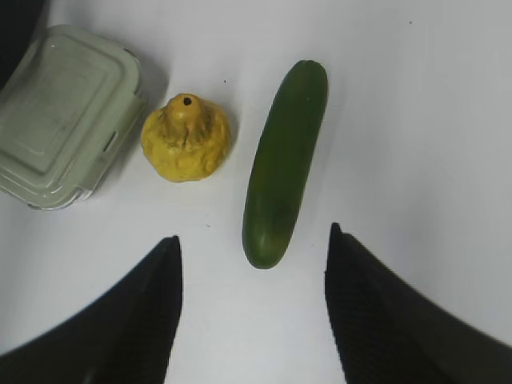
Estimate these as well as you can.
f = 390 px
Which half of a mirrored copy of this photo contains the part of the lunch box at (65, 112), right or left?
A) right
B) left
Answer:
A) right
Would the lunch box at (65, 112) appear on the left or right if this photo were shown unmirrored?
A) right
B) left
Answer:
B) left
